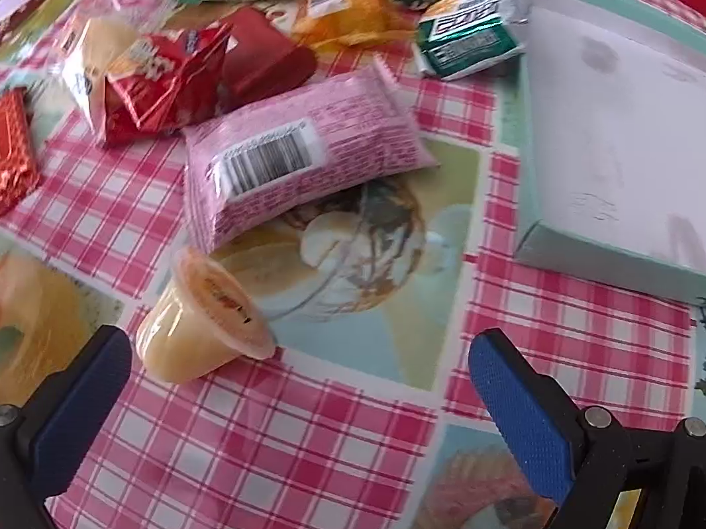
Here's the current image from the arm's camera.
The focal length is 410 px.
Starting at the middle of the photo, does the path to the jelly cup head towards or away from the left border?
Towards.
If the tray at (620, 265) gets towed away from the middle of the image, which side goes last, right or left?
Left.
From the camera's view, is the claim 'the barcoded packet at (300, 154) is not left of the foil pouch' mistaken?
Yes.
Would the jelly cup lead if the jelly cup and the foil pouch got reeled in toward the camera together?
Yes.
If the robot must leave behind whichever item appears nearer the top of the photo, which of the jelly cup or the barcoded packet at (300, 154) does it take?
The jelly cup.
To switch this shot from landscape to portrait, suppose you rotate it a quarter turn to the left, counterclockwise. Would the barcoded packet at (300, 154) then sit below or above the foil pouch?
Below.
